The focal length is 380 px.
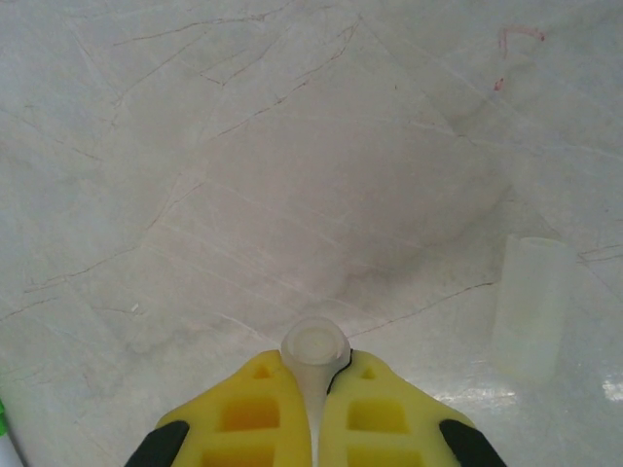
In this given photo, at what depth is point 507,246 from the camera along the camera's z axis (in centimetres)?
10.2

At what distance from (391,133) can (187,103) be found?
66mm

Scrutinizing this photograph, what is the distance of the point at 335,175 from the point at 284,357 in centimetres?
5.4

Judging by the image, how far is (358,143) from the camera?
10.8 cm

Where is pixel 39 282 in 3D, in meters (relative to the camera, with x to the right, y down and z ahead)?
(-0.118, 0.021, 0.168)

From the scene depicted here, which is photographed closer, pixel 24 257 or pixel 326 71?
pixel 326 71

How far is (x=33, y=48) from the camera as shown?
0.138 m

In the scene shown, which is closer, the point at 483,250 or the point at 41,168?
the point at 483,250

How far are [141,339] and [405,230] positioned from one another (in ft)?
0.376

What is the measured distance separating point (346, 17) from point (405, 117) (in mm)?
31

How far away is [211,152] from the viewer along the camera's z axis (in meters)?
0.124

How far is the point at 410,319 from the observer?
0.116 meters

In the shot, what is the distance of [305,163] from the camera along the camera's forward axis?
115mm

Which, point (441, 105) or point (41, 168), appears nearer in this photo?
point (441, 105)

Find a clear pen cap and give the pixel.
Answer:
[313, 348]

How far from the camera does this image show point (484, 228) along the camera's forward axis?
0.337ft

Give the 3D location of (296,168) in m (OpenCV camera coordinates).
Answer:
(-0.003, -0.020, 0.116)

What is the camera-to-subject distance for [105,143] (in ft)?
0.451
